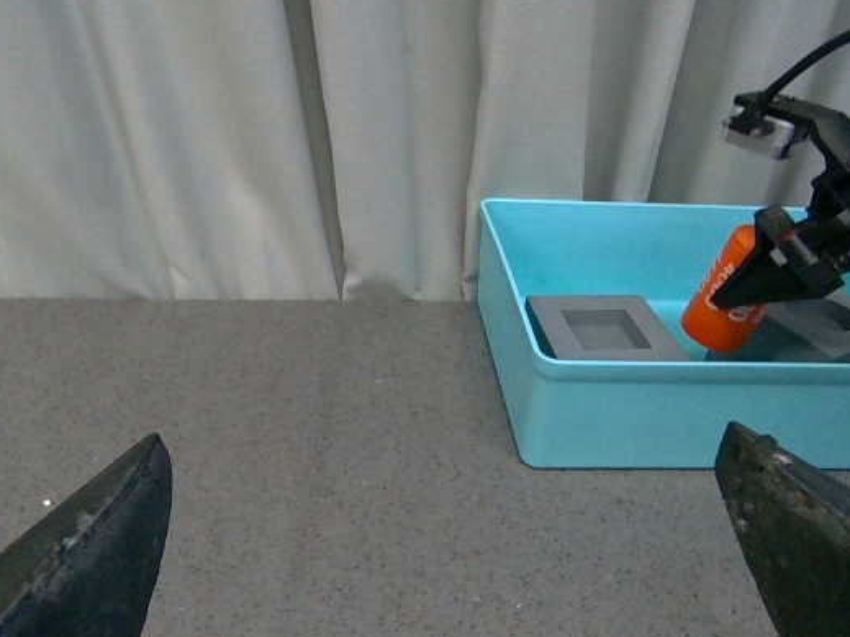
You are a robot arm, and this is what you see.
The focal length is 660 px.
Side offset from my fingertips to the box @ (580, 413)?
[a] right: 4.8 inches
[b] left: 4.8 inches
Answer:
a
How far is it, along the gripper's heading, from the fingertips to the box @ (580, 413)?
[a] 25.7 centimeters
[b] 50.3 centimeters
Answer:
a
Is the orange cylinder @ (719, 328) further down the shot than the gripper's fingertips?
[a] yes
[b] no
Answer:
b
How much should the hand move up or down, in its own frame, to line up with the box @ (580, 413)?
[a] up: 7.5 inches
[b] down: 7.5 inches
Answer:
b
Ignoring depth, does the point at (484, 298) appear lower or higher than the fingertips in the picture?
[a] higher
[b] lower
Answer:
a
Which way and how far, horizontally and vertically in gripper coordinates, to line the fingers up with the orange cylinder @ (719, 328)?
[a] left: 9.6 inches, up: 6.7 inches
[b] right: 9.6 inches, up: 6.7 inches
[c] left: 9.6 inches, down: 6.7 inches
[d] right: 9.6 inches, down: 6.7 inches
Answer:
d
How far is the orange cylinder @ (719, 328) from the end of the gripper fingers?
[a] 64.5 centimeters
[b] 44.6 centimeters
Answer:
b
